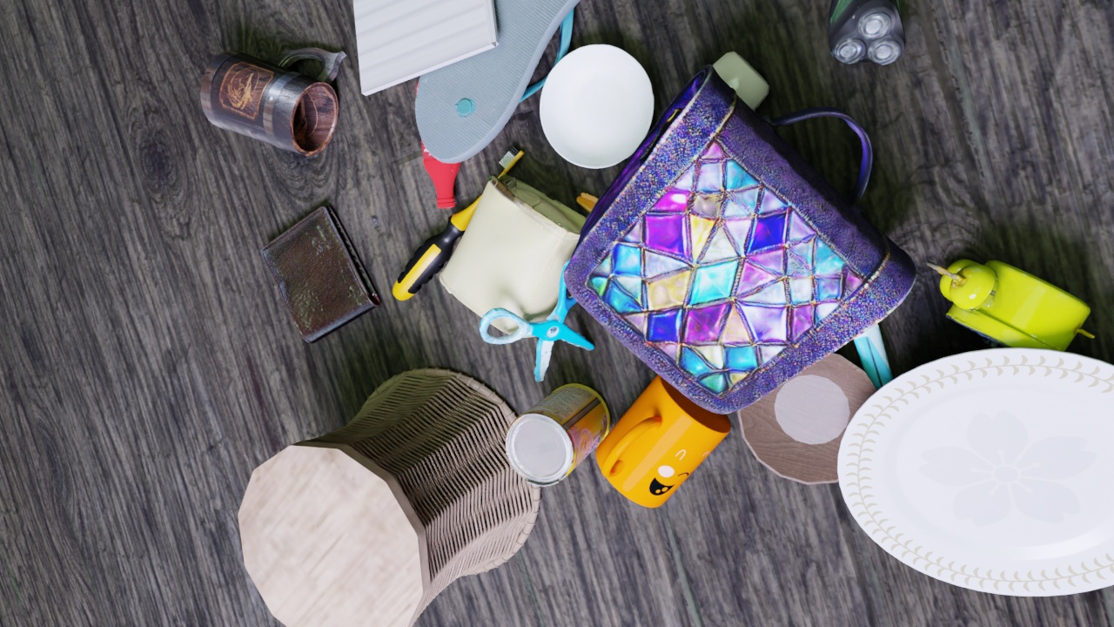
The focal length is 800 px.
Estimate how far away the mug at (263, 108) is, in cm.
80.3
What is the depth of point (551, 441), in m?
0.692
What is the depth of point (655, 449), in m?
0.651
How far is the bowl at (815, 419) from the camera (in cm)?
67.5
